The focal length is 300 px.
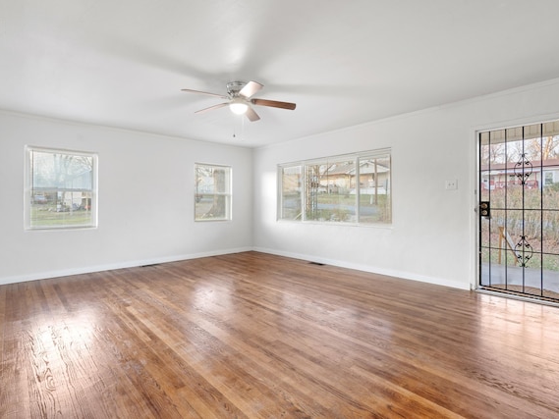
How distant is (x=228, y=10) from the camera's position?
210cm

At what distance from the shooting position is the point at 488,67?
292 centimetres

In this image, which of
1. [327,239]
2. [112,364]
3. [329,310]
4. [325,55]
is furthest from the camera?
[327,239]

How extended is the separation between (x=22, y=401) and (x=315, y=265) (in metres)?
4.31

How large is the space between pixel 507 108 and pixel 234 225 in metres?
5.39

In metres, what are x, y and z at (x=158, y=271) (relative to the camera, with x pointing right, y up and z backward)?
(-2.05, -1.05, -5.20)

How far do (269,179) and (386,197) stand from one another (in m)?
2.87

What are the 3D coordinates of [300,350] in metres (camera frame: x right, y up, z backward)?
(0.16, -1.10, -2.35)

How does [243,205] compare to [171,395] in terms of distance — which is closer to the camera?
[171,395]

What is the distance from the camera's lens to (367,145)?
502cm

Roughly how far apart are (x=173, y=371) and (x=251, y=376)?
0.54 meters

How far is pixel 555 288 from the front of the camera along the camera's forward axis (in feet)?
12.9

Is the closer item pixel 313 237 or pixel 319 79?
pixel 319 79

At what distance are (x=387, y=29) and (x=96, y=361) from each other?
10.8ft

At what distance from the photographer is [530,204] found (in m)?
4.40

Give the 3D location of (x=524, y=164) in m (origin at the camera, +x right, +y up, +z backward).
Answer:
(3.24, 0.60, -3.90)

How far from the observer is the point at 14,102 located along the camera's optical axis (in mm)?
4025

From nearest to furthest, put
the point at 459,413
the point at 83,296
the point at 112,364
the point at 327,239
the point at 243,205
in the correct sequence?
the point at 459,413
the point at 112,364
the point at 83,296
the point at 327,239
the point at 243,205

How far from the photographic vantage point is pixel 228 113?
4.43 metres

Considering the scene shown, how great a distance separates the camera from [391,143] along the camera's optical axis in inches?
185

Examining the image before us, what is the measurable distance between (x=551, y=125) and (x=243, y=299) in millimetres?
4940

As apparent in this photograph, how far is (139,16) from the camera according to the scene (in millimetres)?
2179

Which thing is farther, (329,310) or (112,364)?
(329,310)
